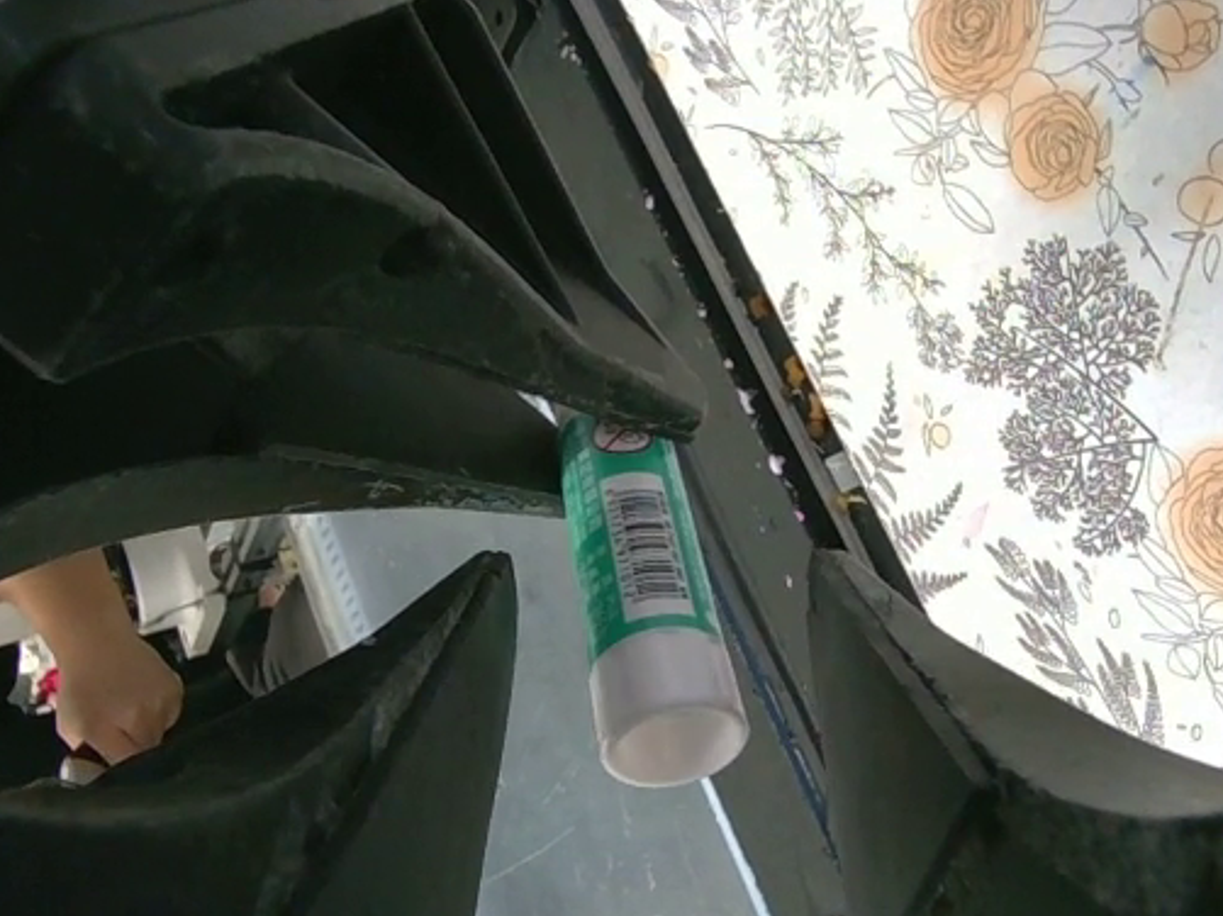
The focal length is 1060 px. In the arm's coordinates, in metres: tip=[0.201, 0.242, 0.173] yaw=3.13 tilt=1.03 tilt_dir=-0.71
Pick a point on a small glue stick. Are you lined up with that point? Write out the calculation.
Small glue stick: at (666, 695)
Spot straight below the gripper: (659, 570)
Error right in the image ≈ 0.015 m
Error up in the image ≈ -0.010 m
Image right, in the arm's axes = (cos(yaw), sin(yaw)) = (cos(3.13), sin(3.13)) = (-1.000, 0.012)
Image up, in the arm's axes = (-sin(yaw), cos(yaw)) = (-0.012, -1.000)
Move = error right · image right + error up · image up = 0.015 · (-1.000, 0.012) + (-0.010) · (-0.012, -1.000) = (-0.015, 0.010) m
New position = tip + move = (0.201, 0.242) + (-0.015, 0.010) = (0.186, 0.252) m
Length of the move = √((-0.015)² + 0.010²) = 0.018 m
Lined up (within 0.02 m)? 0.018 < 0.02, so yes
